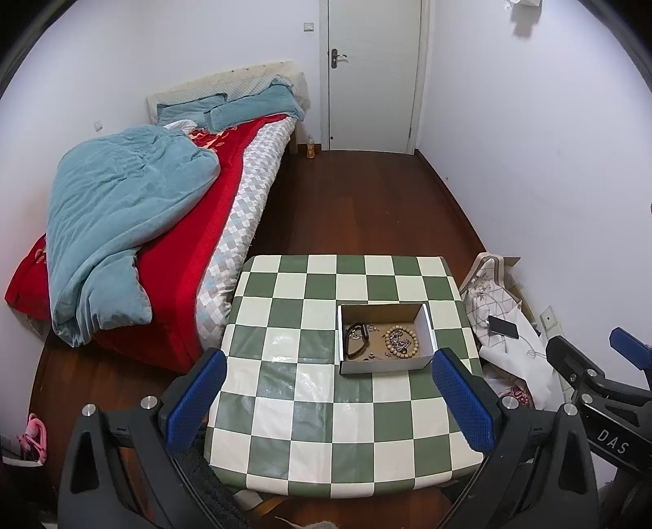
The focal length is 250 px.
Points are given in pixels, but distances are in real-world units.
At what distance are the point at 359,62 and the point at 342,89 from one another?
0.307m

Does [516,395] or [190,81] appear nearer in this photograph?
[516,395]

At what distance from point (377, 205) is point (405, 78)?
1.316 meters

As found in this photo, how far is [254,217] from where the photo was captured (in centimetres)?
83.2

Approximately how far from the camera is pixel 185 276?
21.87 inches

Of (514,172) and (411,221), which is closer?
(514,172)

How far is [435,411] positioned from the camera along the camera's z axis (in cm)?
40.2

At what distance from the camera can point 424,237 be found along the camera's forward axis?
4.594ft

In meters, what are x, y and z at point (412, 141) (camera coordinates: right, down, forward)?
(0.834, -1.330, 2.111)

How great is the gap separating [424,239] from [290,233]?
77.9cm

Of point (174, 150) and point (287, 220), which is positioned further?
point (287, 220)

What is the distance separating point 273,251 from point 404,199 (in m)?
1.002

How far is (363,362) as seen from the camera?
0.414 m

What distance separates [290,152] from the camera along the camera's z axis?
2180mm

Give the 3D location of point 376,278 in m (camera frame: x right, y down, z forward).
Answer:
(0.122, 0.007, 0.619)

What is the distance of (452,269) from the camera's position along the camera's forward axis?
1.237m

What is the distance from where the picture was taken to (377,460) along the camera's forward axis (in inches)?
13.70

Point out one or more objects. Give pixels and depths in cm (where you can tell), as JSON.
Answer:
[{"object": "black bangle", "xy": [355, 340]}, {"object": "small open cardboard box", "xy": [386, 365], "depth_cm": 43.1}, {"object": "closed white door", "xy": [373, 77], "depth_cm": 163.0}, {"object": "bed", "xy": [195, 227], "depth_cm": 68.5}, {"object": "green-and-white checked table", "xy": [309, 407], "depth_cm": 41.9}, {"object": "wooden bead bracelet", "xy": [401, 342]}]
